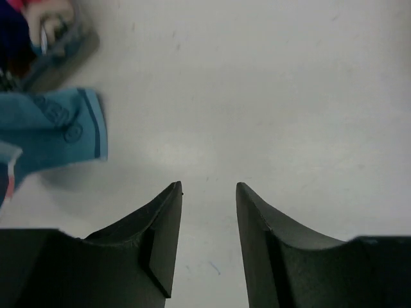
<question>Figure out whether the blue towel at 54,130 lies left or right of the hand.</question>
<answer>left</answer>
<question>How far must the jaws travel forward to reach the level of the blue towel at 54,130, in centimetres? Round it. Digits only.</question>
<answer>24</answer>
